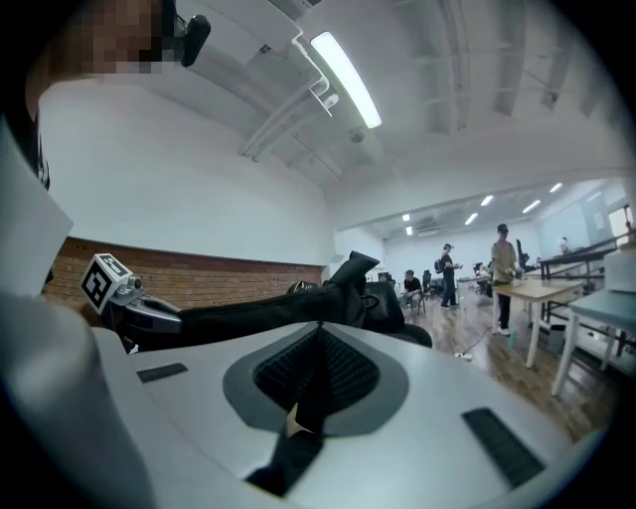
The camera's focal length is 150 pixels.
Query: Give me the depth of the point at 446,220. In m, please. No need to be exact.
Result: about 4.23 metres
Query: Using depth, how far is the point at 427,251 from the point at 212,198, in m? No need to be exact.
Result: about 6.13 metres
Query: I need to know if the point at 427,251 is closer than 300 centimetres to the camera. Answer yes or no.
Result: no
